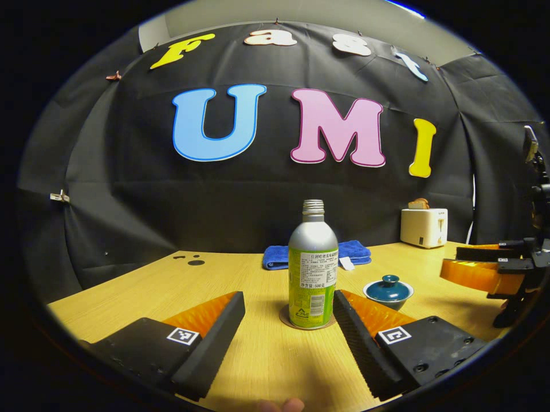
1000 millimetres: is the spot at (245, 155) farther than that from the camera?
no
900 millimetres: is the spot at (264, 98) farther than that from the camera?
no
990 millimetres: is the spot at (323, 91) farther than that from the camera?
no
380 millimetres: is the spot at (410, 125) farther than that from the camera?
yes
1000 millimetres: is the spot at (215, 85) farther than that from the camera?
no
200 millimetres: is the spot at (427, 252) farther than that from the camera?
yes
